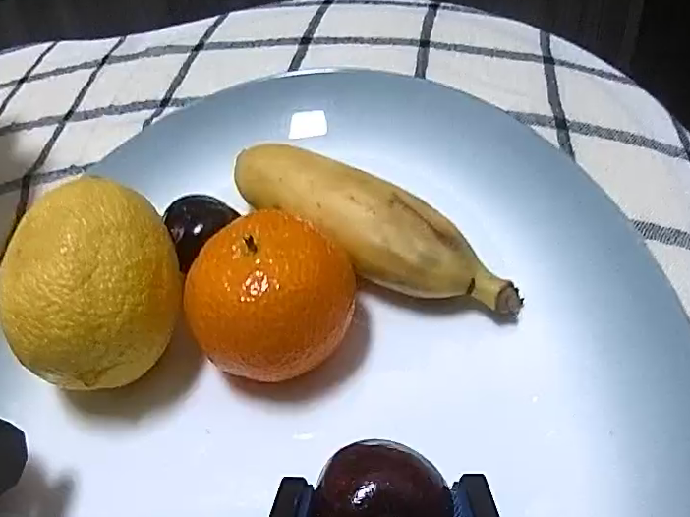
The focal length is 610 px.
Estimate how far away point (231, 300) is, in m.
0.151
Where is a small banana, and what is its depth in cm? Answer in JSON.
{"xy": [401, 247], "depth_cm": 17.1}
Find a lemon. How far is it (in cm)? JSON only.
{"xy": [89, 277], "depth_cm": 14.1}
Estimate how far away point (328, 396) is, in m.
0.171
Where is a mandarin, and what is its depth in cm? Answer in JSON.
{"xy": [270, 291], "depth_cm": 14.9}
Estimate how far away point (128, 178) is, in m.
0.212
